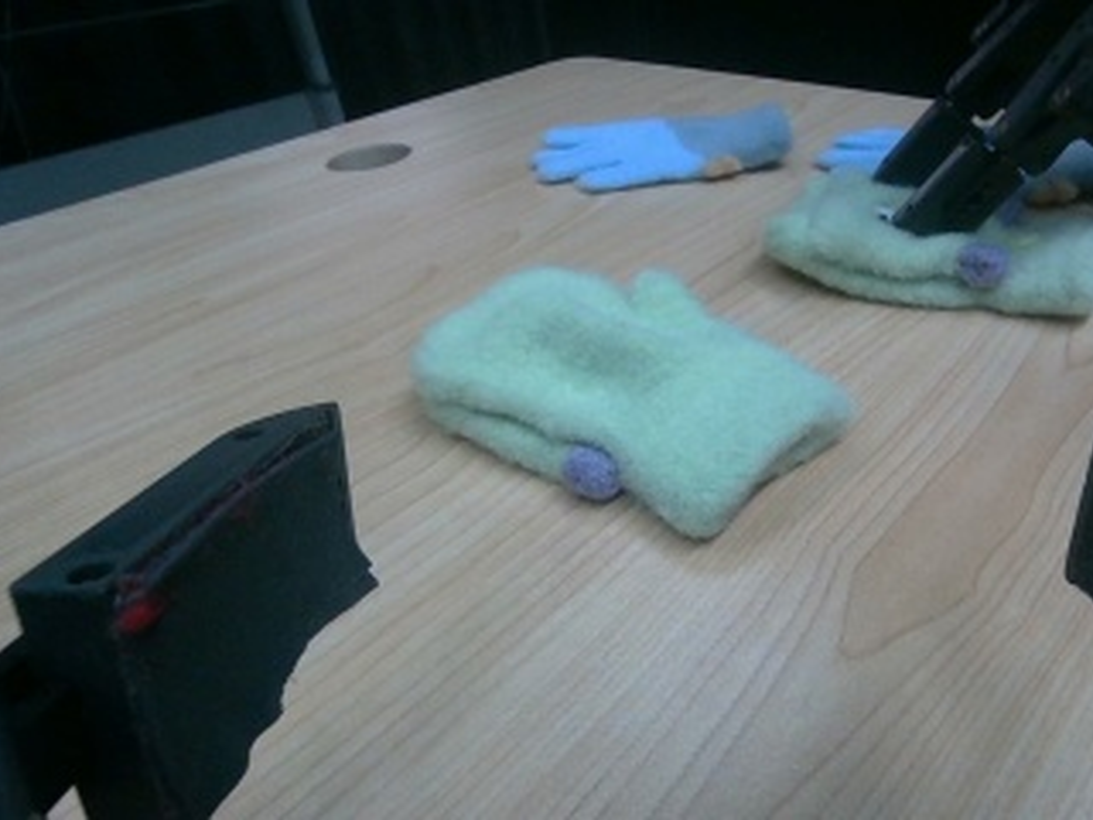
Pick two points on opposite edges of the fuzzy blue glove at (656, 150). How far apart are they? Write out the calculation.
Physical size: about 13.3 cm
Edges: (534, 164), (792, 136)
Size in the image = sqrt((792 - 534)^2 + (164 - 136)^2) = 260 px
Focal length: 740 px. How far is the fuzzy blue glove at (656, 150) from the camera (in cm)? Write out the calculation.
Distance from the camera = focal length * physical size / size in the image = 740 * 13.3 / 260 = 37.9 cm
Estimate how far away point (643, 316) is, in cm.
22.6
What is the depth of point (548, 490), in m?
0.194
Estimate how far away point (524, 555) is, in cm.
17.6
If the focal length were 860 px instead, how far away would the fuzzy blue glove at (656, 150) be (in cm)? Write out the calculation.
Distance from the camera = focal length * physical size / size in the image = 860 * 13.3 / 260 = 44.0 cm
